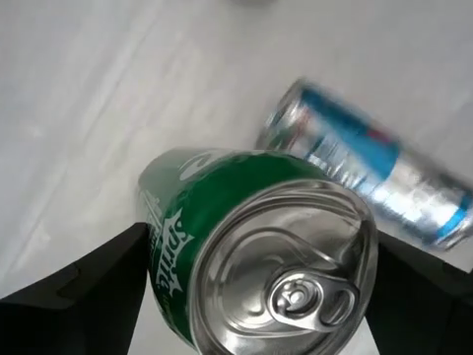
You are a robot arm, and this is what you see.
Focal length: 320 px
- the green Sprite can at column 258, row 266 lateral offset: 1 millimeter to the right
